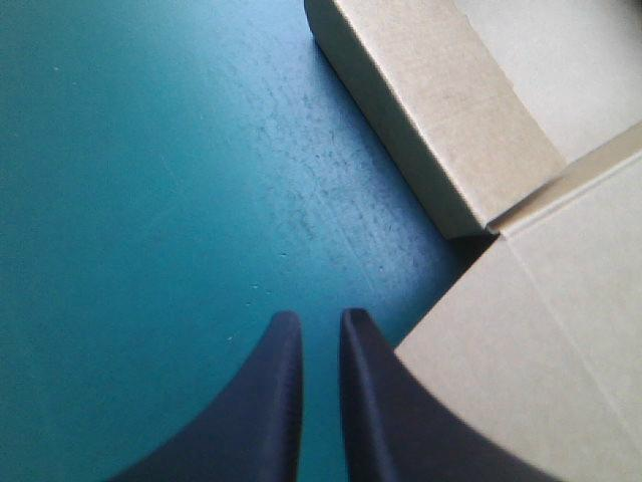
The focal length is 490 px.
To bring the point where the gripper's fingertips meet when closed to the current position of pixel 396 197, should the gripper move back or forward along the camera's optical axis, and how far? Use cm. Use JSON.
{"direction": "forward", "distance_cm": 22.4}

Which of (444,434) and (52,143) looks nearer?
(444,434)

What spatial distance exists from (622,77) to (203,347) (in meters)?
0.337

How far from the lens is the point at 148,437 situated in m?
0.347

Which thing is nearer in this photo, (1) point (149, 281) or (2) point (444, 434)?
(2) point (444, 434)

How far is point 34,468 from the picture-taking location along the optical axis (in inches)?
13.78

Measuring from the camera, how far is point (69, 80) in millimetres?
372

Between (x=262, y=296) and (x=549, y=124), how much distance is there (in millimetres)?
226

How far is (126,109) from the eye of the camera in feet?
1.204

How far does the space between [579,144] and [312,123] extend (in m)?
0.179

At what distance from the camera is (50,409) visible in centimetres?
35.4

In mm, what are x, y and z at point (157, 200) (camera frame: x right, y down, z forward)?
(-115, -12, 359)

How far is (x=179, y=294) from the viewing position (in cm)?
35.2

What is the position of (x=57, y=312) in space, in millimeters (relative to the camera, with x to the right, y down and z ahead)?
(-186, 69, 359)

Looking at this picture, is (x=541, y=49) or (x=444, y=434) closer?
(x=444, y=434)

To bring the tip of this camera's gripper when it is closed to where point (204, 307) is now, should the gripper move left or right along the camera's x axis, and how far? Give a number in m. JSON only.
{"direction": "left", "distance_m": 0.081}

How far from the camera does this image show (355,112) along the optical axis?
1.153 feet

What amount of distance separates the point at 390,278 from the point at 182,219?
0.154m

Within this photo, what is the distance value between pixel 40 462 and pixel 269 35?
342 mm

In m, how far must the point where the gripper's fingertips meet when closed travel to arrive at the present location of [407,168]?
0.218

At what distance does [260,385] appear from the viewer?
8.3 centimetres

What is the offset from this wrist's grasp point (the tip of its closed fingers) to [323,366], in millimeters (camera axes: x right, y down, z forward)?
(3, 70, 218)

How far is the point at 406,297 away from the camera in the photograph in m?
0.337

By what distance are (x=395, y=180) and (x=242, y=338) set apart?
0.153 meters

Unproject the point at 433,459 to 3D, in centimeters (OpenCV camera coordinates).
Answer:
(1.4, 3.0, 6.2)
